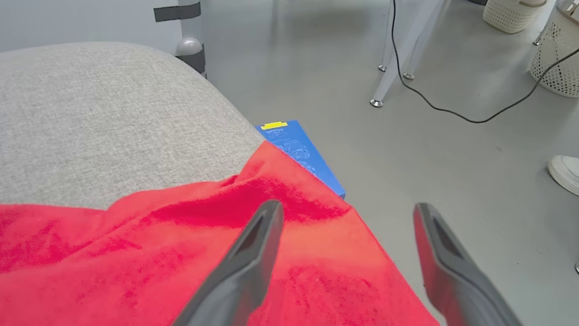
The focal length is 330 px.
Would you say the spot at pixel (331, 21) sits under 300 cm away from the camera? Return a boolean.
true
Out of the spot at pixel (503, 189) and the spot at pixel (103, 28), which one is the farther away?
the spot at pixel (503, 189)
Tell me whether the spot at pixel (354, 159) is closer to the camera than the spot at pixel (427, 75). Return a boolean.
true
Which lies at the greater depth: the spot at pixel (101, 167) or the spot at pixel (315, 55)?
the spot at pixel (315, 55)
